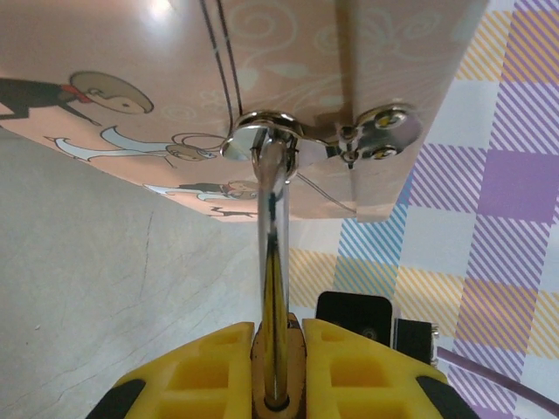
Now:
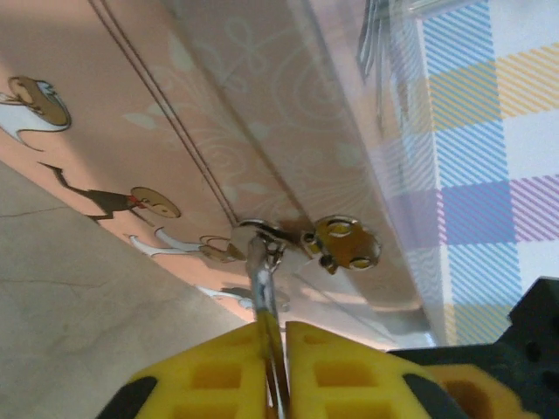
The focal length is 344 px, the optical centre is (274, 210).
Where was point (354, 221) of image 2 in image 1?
moved
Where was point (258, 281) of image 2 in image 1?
moved
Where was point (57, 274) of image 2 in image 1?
out of view
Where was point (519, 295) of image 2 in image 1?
[397, 255]
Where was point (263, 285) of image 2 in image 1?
moved
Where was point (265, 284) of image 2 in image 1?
moved
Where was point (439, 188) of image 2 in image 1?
hidden
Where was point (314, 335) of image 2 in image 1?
on the gripper
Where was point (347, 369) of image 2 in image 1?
on the gripper
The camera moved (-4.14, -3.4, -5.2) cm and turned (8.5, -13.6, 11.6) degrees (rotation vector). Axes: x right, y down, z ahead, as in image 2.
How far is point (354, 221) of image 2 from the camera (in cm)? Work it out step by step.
Match in image 1: it moved, so can't triangulate
Depth ≈ 6.9 cm
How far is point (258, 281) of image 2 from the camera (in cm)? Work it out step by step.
Match in image 1: it moved, so can't triangulate
Depth ≈ 8.1 cm
